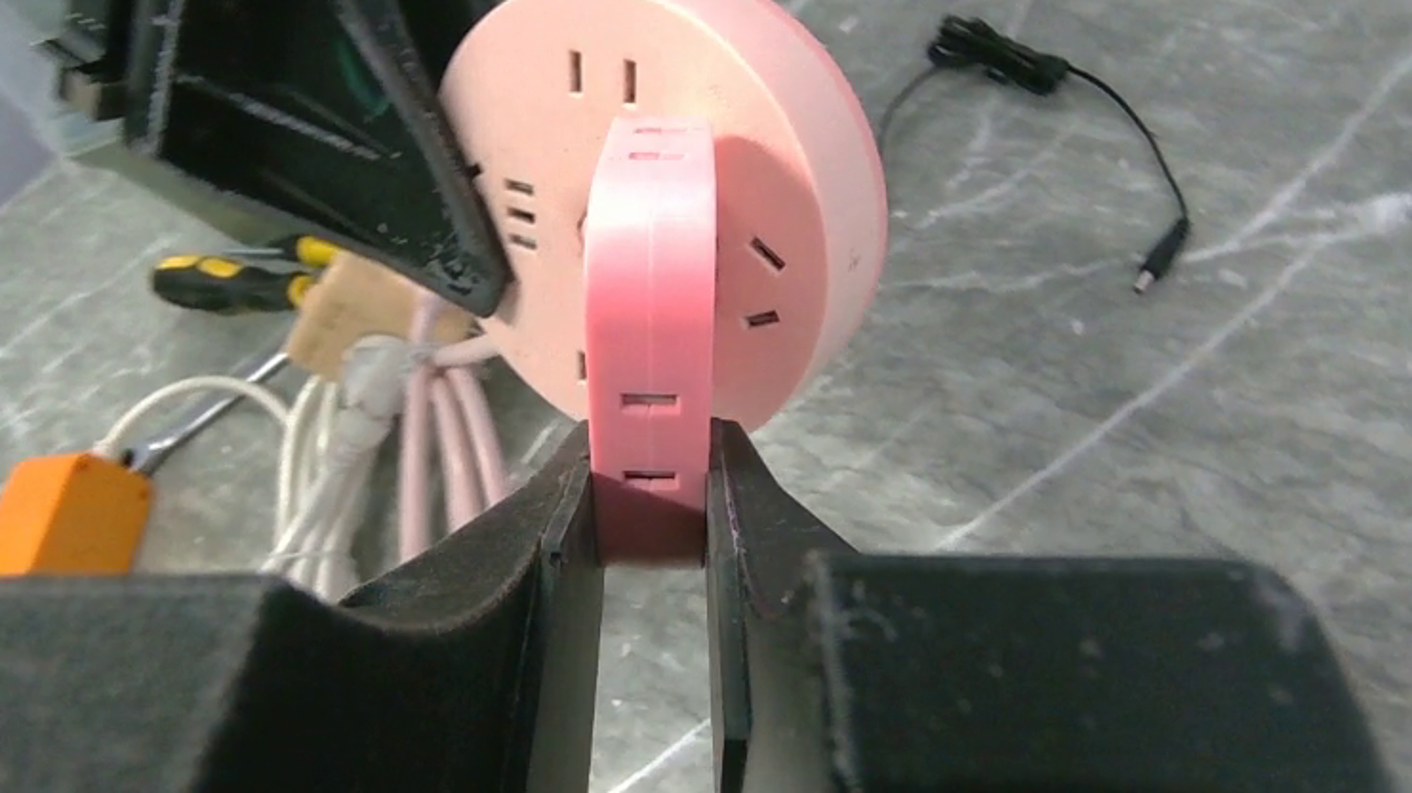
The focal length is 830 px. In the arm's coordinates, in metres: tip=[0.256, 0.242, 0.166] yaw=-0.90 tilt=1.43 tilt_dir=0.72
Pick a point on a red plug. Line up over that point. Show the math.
Red plug: at (650, 304)
Going straight down, the gripper lands at: (829, 623)
Error right in the picture: about 0.015 m, after correcting for the viewing angle (in raw pixels, the point is left of the landing spot)
Error up in the picture: about -0.003 m
Picture right, in the arm's axes = (cos(yaw), sin(yaw)) = (cos(-0.90), sin(-0.90)) = (0.622, -0.783)
Picture up, in the arm's axes = (-sin(yaw), cos(yaw)) = (0.783, 0.622)
Move = error right * picture right + error up * picture up = 0.015 * (0.622, -0.783) + (-0.003) * (0.783, 0.622) = (0.007, -0.014) m
Target = tip + move = (0.256, 0.242) + (0.007, -0.014) = (0.263, 0.228) m
Length of the move = sqrt(0.007^2 + (-0.014)^2) = 0.016 m
Lined up already (within 0.02 m)? 0.016 < 0.02, so yes
